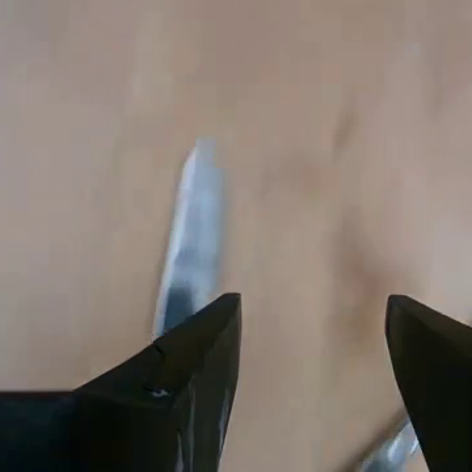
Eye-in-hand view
### Looking at the image, how far left or right of the fingertips is the blurred silver table knife seen at <189, 249>? Tell me briefly.
39 millimeters left, more or less.

### Estimate how much forward motion is left before the fingertips draw level with the blurred silver table knife seen at <189, 249>. Tell me briefly.
Around 61 millimeters forward.

